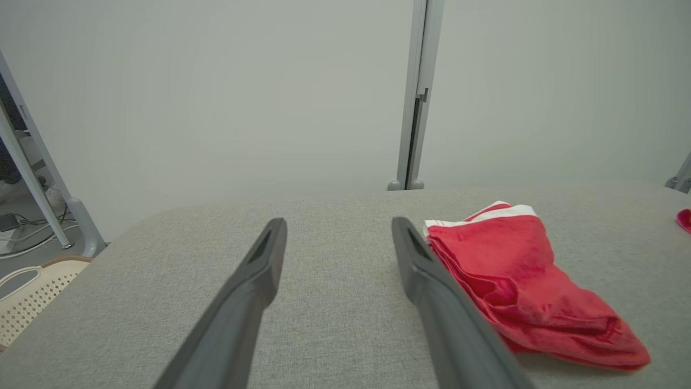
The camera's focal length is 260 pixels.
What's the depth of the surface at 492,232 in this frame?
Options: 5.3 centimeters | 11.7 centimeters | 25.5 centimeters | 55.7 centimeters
25.5 centimeters
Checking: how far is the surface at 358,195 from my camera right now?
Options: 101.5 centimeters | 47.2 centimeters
47.2 centimeters
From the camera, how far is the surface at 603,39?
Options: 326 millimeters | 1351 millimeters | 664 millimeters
664 millimeters
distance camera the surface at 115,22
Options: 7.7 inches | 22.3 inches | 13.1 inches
22.3 inches
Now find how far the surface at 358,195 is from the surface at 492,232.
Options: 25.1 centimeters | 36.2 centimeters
25.1 centimeters
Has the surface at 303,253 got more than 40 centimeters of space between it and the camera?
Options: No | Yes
No
